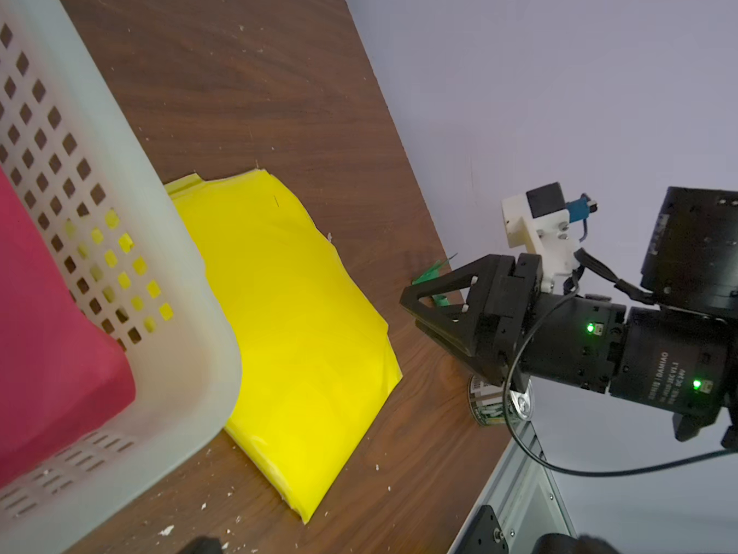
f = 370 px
- Determine how far the end effector tips are from the plain yellow folded raincoat at pixel (288, 330). Report lengths in mm.
- 231 millimeters
- how much left or right till im lined up with the basket at pixel (187, 298)
Report lengths in mm.
- left: 88 millimeters
- Along the gripper's pointing direction, how far is the fingertip plane from the basket at pixel (187, 298) in mm?
- 82 millimeters
- Which way, up or down in its own camera frame, should the end effector shift to point directly at the basket at pixel (187, 298)?
- up
